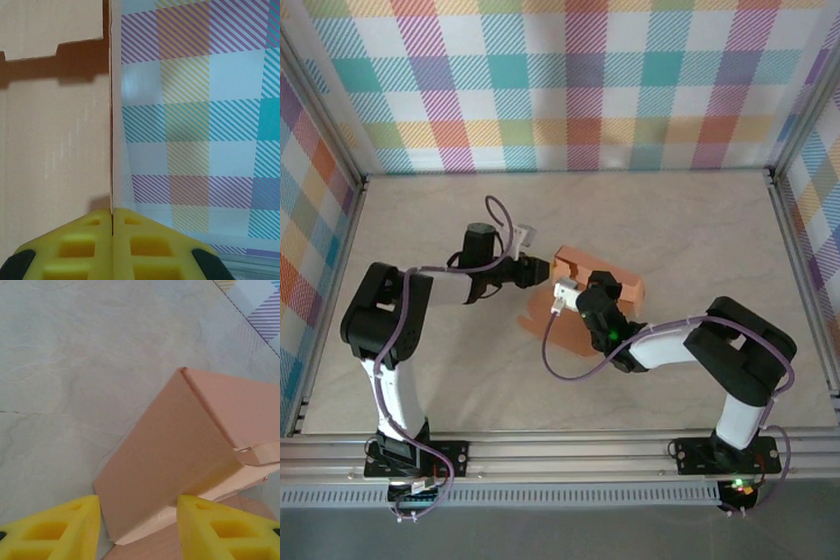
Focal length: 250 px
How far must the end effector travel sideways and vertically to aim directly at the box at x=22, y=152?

I'd say 47 mm left and 2 mm up.

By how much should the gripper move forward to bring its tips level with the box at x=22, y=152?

45 mm ahead.

